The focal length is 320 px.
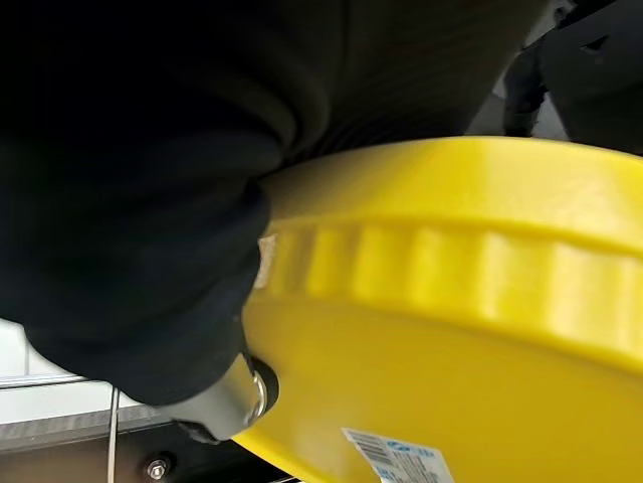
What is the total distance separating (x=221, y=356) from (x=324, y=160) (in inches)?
2.26

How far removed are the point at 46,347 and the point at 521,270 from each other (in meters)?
0.096

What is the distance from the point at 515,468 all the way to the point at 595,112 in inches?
6.47

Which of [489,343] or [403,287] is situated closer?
[403,287]

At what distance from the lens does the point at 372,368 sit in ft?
0.420

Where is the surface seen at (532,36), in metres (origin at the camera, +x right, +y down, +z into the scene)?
(0.114, -0.110, 0.158)

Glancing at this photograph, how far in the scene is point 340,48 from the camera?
0.057 meters

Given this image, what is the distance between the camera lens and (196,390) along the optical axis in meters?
0.084

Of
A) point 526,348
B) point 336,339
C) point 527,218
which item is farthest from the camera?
point 336,339

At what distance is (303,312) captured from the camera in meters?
0.118

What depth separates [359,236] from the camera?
0.074 metres

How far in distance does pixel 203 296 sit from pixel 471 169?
6.2 cm

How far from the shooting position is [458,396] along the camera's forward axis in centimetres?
12.0

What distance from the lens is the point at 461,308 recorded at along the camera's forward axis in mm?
66

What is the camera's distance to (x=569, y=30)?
147 mm

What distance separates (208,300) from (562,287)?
6.9 cm

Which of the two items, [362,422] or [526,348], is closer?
[526,348]

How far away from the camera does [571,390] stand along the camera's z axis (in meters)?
0.097

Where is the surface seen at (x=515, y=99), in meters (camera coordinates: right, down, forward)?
(0.114, -0.086, 0.173)

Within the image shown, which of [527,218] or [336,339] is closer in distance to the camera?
[527,218]

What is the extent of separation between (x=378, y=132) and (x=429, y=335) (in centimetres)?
6.6

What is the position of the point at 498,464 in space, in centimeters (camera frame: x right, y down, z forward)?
(8.6, 9.3, 14.2)

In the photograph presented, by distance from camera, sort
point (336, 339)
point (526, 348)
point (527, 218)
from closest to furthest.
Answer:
point (527, 218) → point (526, 348) → point (336, 339)
